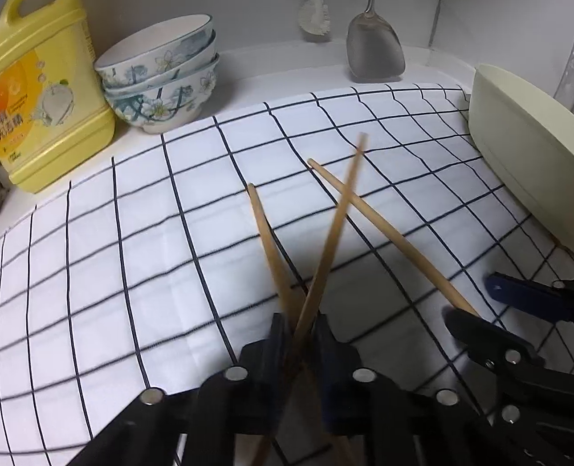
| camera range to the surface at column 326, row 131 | 22 cm |
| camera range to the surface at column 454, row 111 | 27 cm |
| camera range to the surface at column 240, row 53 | 30 cm |
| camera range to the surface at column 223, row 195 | 18 cm |
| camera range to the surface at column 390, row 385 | 7 cm |
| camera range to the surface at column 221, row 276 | 14 cm |
